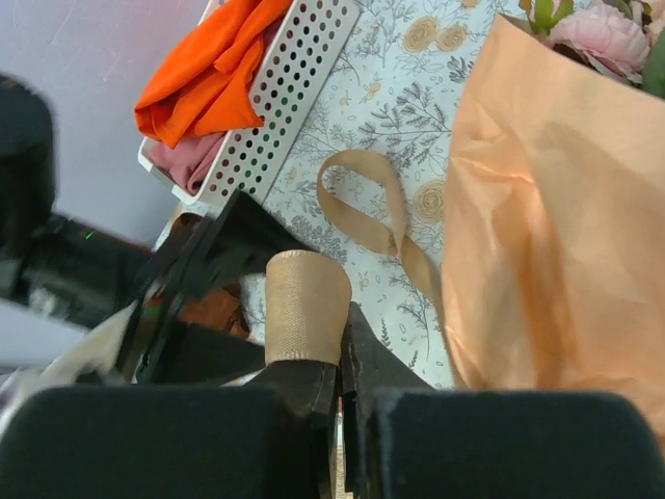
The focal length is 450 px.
Q1. The spot at column 61, row 271 or the spot at column 151, row 28: which one is farther away from the camera? Use a full sentence.
A1. Out of the spot at column 61, row 271 and the spot at column 151, row 28, the one further from the camera is the spot at column 151, row 28.

Q2. What's the depth to the spot at column 110, row 238 (cm)? Use a full sentence.
A2. The spot at column 110, row 238 sits 25.3 cm from the camera.

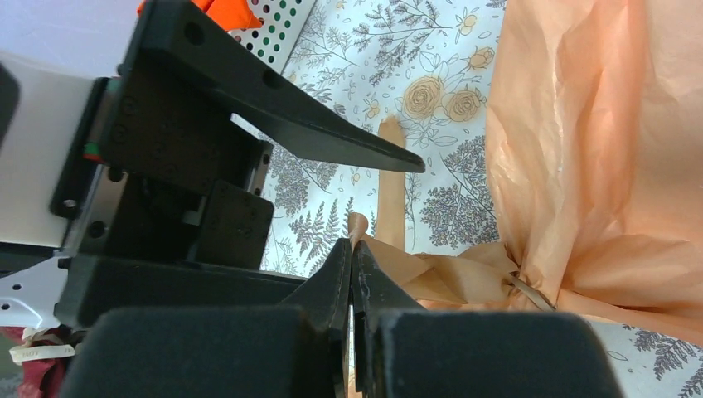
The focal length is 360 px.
Q3. The spot at column 339, row 316 or the spot at column 256, row 258: which one is farther away from the camera? Use a full sentence.
A3. Out of the spot at column 339, row 316 and the spot at column 256, row 258, the one further from the camera is the spot at column 256, row 258.

Q4. What's the depth to the spot at column 407, row 163 (cm)? Use a full sentence.
A4. The spot at column 407, row 163 sits 17.1 cm from the camera.

